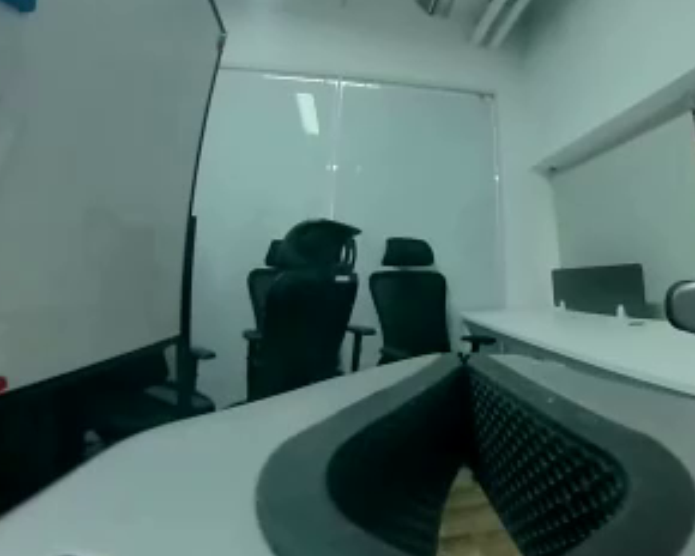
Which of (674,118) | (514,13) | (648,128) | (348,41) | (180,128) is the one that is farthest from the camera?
(348,41)

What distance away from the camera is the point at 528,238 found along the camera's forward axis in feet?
7.968

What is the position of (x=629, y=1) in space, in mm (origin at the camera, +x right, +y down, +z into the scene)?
(1444, -1448, 1149)

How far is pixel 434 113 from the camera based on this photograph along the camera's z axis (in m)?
2.436

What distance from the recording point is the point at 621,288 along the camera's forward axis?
1.535 m

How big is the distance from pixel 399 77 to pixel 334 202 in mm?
1061

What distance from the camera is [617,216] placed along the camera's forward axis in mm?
1750

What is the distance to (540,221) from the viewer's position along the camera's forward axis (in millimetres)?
2420

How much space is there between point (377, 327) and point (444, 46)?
2.203 meters

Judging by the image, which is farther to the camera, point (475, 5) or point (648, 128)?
point (475, 5)

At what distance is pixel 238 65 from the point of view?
7.766 ft

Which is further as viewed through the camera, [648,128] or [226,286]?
[226,286]

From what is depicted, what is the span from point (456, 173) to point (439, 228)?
43.3cm

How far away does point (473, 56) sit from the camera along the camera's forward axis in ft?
7.854

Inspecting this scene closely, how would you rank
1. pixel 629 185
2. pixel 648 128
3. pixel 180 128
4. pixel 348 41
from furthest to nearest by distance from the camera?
1. pixel 348 41
2. pixel 629 185
3. pixel 648 128
4. pixel 180 128

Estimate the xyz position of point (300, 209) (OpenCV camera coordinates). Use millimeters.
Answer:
(-318, -441, 2438)

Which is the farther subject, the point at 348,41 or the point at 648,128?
the point at 348,41

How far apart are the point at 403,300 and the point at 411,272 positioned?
0.663 feet

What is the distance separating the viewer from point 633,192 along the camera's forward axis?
5.184 feet

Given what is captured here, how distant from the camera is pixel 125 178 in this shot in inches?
26.83

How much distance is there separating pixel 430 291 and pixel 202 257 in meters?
1.476

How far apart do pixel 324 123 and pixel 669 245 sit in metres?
2.312

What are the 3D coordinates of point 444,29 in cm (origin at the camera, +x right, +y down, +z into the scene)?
(69.3, -199.0, 239.1)
